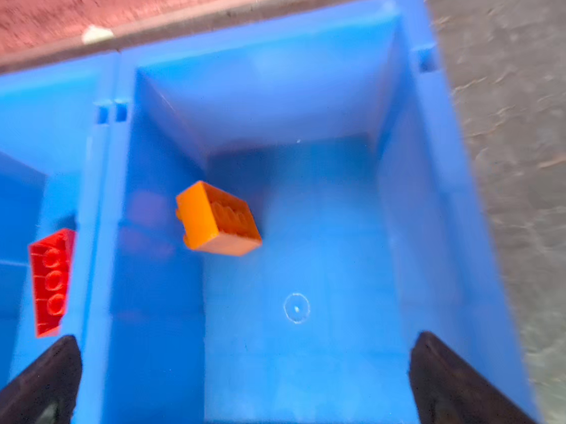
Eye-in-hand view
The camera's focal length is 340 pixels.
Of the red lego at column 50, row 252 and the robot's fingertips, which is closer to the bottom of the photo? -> the robot's fingertips
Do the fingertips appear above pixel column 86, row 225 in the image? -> no
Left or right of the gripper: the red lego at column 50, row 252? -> left
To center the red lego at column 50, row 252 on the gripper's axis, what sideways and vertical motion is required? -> 136 millimeters left, 78 millimeters down
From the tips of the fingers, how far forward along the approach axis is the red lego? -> 133 millimeters
